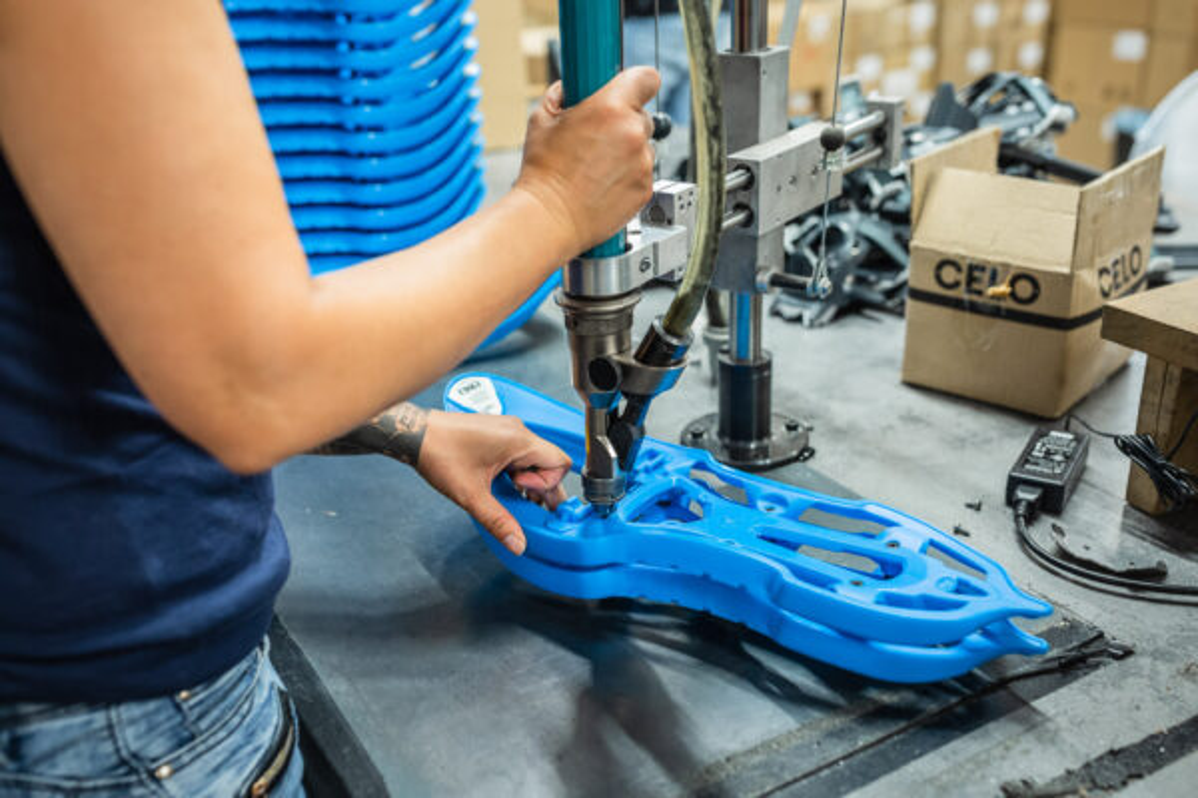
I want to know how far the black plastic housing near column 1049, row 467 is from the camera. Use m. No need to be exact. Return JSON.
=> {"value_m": 1.5}
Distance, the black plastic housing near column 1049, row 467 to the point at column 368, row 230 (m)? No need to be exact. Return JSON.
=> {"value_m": 0.8}
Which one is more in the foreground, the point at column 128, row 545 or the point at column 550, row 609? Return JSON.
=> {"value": "point at column 128, row 545"}
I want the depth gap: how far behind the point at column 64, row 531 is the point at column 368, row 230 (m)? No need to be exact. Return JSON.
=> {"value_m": 0.8}
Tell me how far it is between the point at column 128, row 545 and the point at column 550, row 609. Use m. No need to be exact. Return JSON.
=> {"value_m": 0.5}
